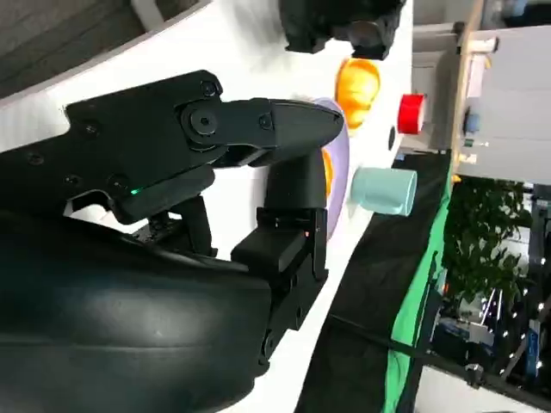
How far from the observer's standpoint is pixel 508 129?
79.09 inches

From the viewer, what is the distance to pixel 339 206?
469 mm

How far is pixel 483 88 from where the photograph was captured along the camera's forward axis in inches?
73.11

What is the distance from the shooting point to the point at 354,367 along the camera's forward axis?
86.3cm

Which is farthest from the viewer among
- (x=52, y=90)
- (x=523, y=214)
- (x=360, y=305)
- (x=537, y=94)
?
(x=523, y=214)

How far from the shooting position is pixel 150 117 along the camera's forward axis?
7.3 centimetres

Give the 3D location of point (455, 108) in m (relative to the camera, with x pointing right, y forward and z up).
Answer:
(0.914, 1.699, 0.513)

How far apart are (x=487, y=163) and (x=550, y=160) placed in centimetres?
33.7

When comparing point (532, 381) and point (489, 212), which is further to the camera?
point (532, 381)

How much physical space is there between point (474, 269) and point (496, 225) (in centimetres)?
55.7

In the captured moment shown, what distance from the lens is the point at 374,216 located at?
1.10m

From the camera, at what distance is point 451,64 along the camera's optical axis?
185.0 cm

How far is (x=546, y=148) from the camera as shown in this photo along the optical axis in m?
2.04

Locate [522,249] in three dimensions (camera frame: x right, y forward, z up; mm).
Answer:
(3096, 4195, -498)

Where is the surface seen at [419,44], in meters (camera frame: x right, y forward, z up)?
(0.822, 1.909, 0.947)

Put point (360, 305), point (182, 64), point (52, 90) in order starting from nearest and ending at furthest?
point (52, 90), point (182, 64), point (360, 305)

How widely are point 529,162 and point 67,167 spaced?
2.70 metres

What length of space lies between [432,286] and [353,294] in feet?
1.73

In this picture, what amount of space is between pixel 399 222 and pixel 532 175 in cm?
181.3

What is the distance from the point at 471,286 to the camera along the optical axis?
393.7cm

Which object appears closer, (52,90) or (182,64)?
(52,90)

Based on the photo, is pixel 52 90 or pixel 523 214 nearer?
pixel 52 90

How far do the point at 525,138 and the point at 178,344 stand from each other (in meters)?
2.52
